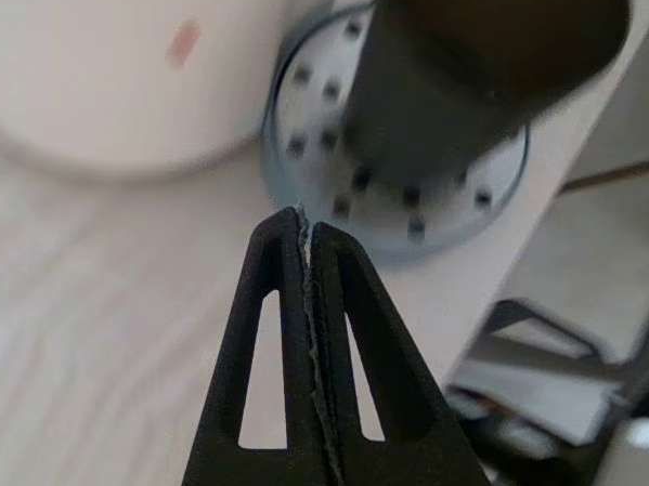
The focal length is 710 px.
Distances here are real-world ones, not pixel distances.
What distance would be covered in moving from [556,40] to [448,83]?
0.040 meters

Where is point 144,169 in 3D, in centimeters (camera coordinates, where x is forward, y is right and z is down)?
(34.4, -9.0, -3.7)

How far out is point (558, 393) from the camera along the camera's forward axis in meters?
0.911

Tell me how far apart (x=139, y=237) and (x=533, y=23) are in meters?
0.205

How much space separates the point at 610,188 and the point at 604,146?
8.9cm

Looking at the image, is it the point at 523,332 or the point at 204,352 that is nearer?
the point at 204,352

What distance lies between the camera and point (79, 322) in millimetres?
331

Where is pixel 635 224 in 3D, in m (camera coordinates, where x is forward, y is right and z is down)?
(1.261, 0.516, -0.030)

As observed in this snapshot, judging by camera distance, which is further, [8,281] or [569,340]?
[569,340]

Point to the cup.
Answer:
[472,40]

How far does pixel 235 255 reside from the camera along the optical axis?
13.87 inches

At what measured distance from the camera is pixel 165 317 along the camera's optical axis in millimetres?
339

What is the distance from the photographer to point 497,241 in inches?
14.93

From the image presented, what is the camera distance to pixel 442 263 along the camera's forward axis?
37.1 cm

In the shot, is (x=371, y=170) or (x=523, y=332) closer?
(x=371, y=170)

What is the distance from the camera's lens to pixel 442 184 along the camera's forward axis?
0.317 m

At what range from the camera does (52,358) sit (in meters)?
0.324

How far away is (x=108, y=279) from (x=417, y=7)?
0.642 feet
